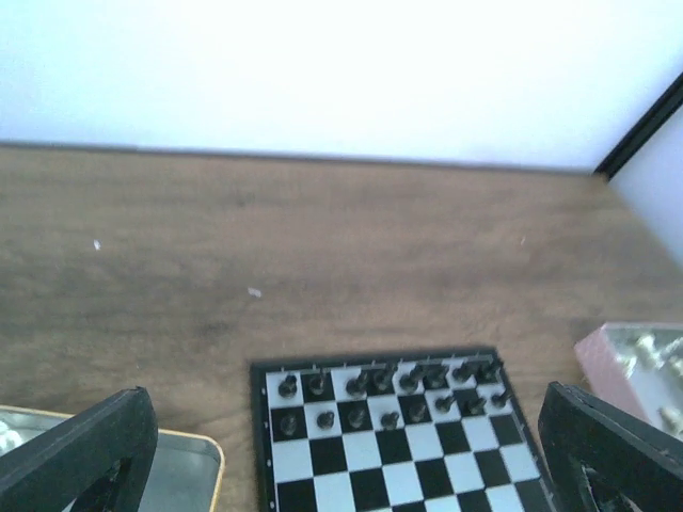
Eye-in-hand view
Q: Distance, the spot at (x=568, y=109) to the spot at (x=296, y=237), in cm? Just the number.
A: 55.2
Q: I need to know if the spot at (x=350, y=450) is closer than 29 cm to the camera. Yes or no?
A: No
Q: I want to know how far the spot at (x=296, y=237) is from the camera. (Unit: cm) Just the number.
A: 54.3
